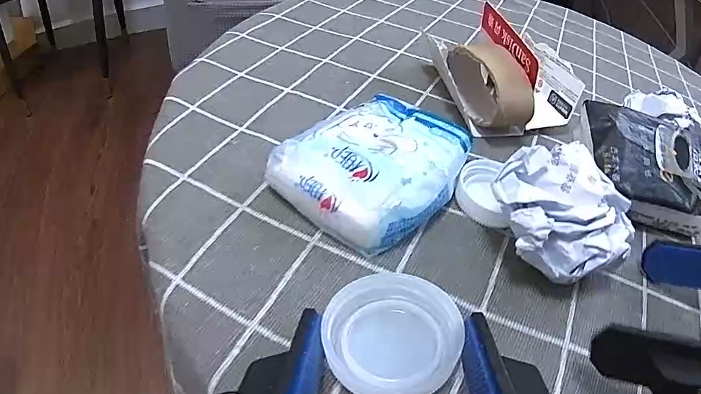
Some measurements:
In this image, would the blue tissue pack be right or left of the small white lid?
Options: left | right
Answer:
left
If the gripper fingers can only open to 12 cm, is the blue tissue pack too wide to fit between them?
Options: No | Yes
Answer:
No
